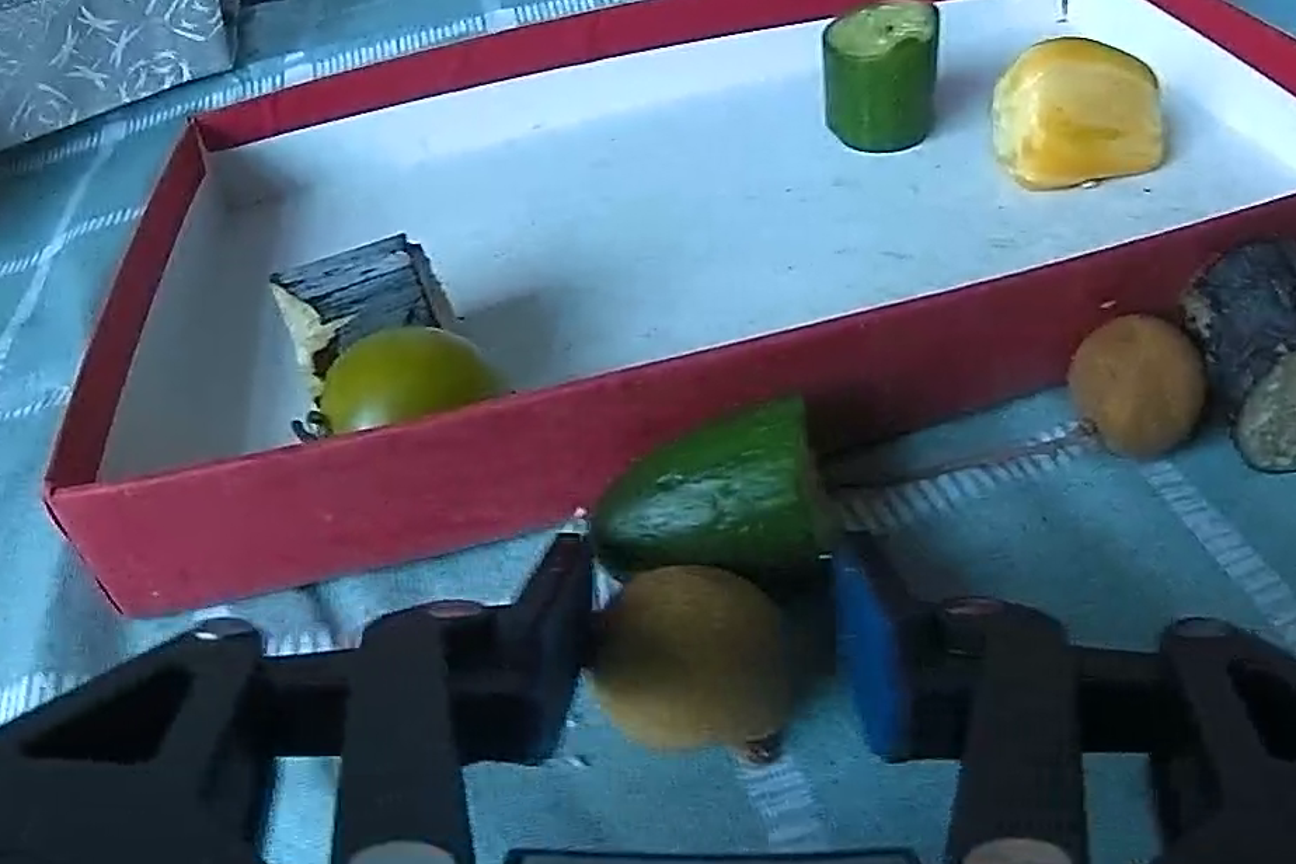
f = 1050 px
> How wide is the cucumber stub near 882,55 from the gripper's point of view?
approx. 3.1 centimetres
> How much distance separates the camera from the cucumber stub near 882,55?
approx. 27.6 centimetres
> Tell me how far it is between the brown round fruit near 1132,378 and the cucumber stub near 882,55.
approx. 13.1 centimetres
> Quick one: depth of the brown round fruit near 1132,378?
approx. 17.6 centimetres
